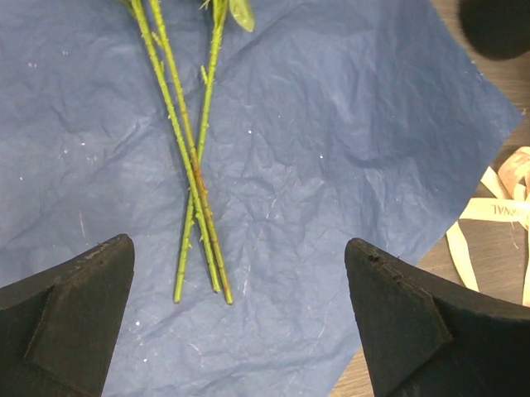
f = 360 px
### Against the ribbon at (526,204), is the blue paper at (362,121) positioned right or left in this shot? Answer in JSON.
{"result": "left"}

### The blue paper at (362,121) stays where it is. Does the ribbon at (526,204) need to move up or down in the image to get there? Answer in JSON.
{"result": "up"}

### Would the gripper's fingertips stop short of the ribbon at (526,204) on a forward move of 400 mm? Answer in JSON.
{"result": false}

